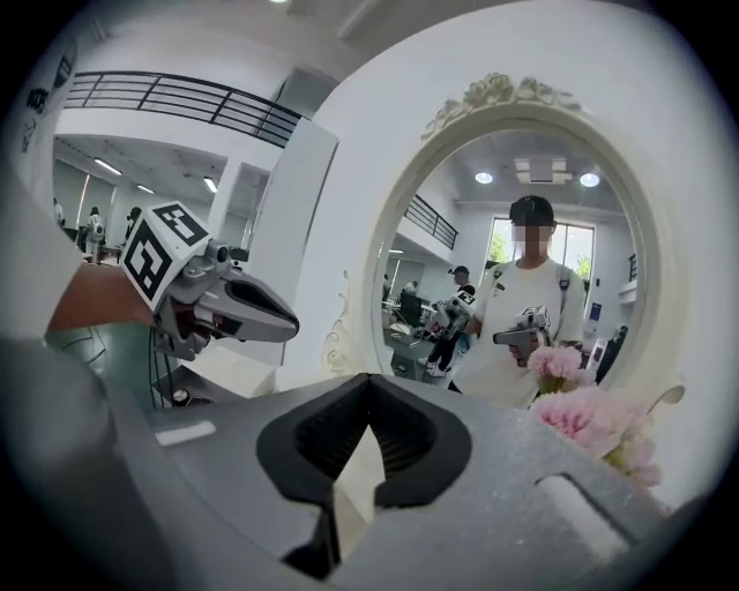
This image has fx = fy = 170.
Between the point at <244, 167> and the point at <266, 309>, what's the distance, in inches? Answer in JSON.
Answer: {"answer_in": 131.0}
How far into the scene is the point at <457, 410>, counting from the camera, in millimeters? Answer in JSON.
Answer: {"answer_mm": 61}
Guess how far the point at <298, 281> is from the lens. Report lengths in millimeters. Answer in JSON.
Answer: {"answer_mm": 889}
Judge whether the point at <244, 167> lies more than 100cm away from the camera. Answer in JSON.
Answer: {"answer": true}
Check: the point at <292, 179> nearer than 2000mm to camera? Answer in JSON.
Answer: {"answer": true}
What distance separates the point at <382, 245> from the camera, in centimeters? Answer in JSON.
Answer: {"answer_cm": 39.1}
